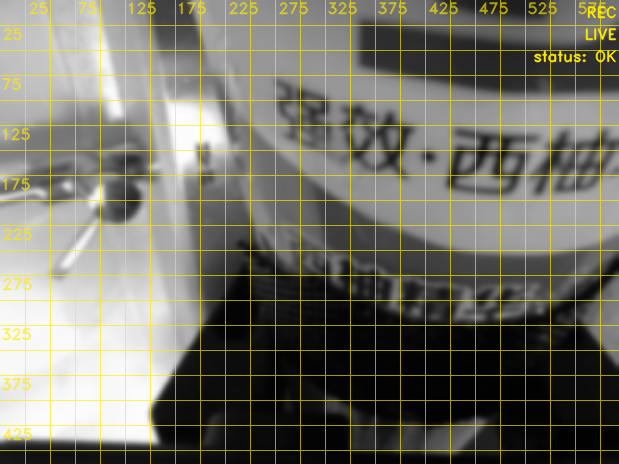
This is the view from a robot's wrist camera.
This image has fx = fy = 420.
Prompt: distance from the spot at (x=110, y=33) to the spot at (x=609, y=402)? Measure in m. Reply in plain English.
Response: The real-world distance between the spot at (x=110, y=33) and the spot at (x=609, y=402) is approximately 0.512 meters.

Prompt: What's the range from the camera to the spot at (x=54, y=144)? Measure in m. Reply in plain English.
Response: The spot at (x=54, y=144) lies at roughly 0.459 meters from the camera.

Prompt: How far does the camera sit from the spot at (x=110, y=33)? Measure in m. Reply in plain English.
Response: Seen from the camera, the spot at (x=110, y=33) lies at a depth of 0.448 meters.

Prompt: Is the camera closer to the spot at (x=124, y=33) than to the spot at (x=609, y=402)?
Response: No.

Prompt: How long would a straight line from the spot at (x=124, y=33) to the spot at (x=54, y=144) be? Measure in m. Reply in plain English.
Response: The real-world distance between the spot at (x=124, y=33) and the spot at (x=54, y=144) is approximately 0.136 meters.

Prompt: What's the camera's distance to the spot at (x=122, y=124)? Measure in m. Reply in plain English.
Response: The distance between the lens and the spot at (x=122, y=124) is 0.489 meters.

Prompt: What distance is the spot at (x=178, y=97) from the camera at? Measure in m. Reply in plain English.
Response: The spot at (x=178, y=97) lies at roughly 0.424 meters from the camera.

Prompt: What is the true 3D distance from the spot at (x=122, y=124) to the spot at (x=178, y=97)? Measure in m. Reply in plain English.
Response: A straight line from the spot at (x=122, y=124) to the spot at (x=178, y=97) would be 0.105 meters long.

